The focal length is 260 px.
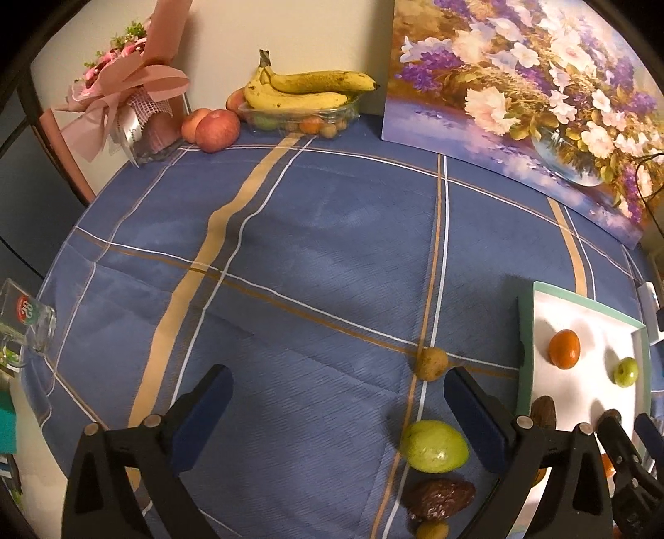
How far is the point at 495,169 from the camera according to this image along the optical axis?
0.985 feet

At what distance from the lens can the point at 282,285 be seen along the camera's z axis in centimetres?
22.1

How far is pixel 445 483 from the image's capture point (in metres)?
0.127

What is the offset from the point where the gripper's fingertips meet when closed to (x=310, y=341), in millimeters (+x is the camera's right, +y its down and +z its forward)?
(-20, 5, 68)

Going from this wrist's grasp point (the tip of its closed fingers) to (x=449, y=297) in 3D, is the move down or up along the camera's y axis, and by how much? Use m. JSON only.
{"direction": "up", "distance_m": 0.029}

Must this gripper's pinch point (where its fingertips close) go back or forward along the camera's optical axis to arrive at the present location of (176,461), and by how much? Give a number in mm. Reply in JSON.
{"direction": "back", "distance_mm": 78}

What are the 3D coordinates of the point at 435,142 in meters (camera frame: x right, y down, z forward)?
(0.147, -0.219, 0.306)

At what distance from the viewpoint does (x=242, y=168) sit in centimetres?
30.4

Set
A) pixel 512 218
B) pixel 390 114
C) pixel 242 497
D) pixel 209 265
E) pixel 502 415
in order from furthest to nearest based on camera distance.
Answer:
pixel 390 114 → pixel 512 218 → pixel 209 265 → pixel 242 497 → pixel 502 415

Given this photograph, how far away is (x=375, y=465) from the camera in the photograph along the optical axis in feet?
0.504

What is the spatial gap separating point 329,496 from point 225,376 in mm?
131

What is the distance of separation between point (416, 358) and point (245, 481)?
16.9 centimetres

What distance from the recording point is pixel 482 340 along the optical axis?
195 mm

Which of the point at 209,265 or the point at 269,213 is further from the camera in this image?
the point at 269,213

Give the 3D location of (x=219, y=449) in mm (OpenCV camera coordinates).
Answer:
(-91, 124, 156)

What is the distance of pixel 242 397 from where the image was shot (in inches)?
6.98

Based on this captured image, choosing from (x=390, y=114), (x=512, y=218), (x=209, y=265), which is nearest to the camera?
(x=209, y=265)

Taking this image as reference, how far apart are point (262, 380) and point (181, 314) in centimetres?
10.4

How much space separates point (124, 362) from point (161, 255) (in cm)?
12.7

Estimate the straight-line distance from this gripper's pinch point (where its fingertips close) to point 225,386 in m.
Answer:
0.058

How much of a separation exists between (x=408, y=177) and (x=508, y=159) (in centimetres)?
17.7

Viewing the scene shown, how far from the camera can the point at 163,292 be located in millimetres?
219

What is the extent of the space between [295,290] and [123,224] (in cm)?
30.3

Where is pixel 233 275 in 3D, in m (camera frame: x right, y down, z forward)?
(-0.096, -0.015, 0.226)

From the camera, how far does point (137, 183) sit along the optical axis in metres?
0.319

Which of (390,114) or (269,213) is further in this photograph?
(390,114)

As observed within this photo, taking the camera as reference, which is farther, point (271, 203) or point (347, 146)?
point (347, 146)
